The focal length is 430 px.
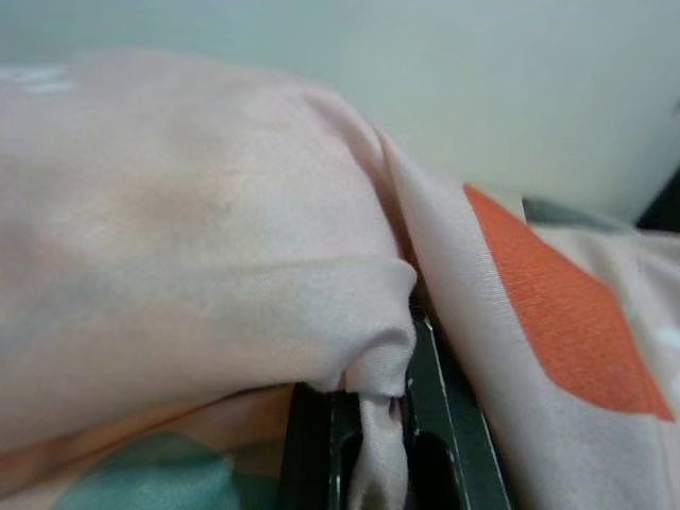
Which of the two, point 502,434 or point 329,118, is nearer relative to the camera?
point 502,434

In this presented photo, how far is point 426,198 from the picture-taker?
8.5 cm

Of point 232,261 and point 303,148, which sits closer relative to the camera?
point 232,261

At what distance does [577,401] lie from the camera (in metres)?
0.067

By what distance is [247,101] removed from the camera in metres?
0.096

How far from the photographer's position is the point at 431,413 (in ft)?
0.214

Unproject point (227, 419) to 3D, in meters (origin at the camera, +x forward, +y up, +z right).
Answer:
(0.074, -0.028, -0.020)

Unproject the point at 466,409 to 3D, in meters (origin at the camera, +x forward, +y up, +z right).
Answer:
(0.067, -0.024, 0.019)

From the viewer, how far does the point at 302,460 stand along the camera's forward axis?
0.061m

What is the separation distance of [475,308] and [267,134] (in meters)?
0.054

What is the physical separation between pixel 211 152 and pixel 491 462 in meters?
0.072

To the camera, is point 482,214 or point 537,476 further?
point 482,214

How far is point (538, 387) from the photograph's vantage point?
6.7 cm

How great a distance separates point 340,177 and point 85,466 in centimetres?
7.4

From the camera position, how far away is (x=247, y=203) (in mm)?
74

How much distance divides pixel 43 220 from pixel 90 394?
0.031m

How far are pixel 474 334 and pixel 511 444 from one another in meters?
0.017

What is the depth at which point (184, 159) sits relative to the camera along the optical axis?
8.4cm

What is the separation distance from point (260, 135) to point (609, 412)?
80 mm

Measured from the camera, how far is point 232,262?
6.6cm

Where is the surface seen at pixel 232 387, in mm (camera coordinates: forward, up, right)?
(67, -20, -17)
